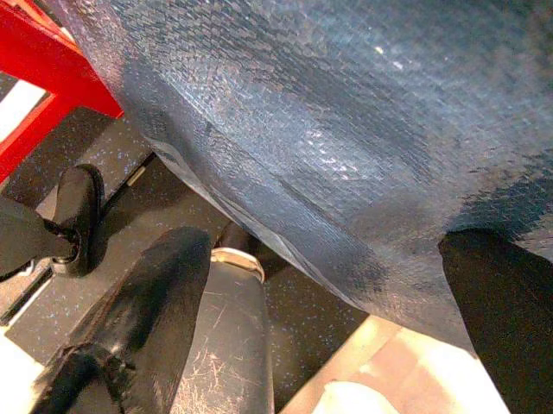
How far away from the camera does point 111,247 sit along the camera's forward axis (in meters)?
0.595

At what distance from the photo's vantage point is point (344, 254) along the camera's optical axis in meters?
0.147

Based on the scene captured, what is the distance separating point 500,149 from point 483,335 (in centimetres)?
4.4

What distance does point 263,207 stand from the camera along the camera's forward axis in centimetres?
16.3

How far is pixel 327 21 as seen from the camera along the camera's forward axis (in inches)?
2.46

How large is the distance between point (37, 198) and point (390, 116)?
67.1 cm

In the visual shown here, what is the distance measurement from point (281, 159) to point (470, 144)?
5.0 cm

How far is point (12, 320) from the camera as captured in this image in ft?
1.977

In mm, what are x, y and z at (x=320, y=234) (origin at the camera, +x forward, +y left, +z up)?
(144, -18, -13)

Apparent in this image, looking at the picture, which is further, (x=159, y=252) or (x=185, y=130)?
(x=185, y=130)

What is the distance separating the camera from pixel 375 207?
97 millimetres

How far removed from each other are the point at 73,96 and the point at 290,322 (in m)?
0.479

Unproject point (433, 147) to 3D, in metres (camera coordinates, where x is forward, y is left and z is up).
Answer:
(0.074, -0.033, 0.012)

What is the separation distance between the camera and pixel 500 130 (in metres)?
0.064

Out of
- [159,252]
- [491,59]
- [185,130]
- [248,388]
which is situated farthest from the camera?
[185,130]

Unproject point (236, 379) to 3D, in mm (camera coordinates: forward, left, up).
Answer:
(119, 14, -61)

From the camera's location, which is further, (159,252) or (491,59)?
(159,252)

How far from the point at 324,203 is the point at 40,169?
24.93 inches

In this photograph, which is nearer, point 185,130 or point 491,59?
point 491,59

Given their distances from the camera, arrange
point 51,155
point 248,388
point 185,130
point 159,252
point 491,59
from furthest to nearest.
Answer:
point 51,155, point 185,130, point 248,388, point 159,252, point 491,59

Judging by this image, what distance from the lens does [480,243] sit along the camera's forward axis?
0.083 meters

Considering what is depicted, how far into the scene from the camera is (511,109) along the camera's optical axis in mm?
60
